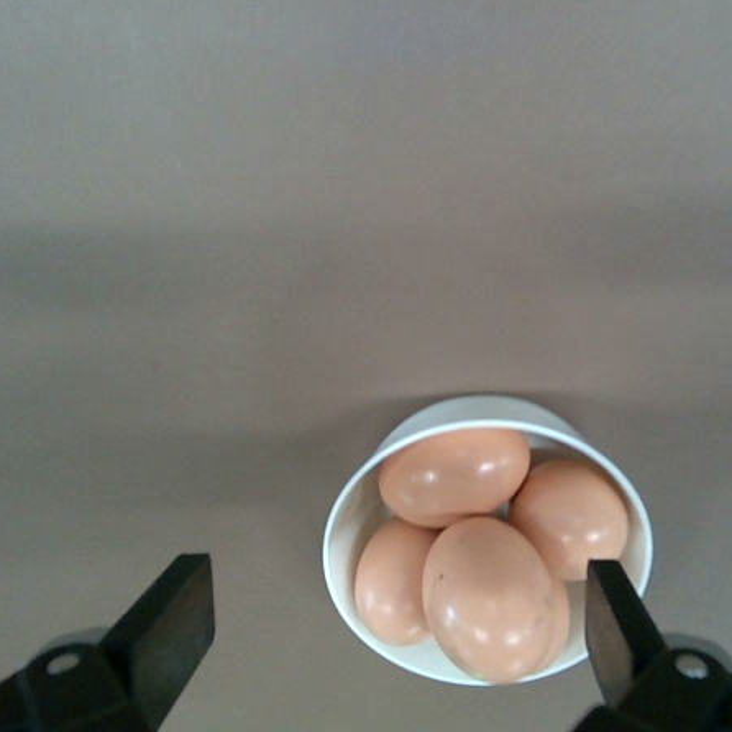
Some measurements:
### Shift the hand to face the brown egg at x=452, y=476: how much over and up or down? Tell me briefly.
0.5in right and 0.2in up in the gripper frame.

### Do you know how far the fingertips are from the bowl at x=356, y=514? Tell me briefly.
About 3.3in straight-line.

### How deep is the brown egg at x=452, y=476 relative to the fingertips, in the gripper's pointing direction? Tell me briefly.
Approx. 2.3in.

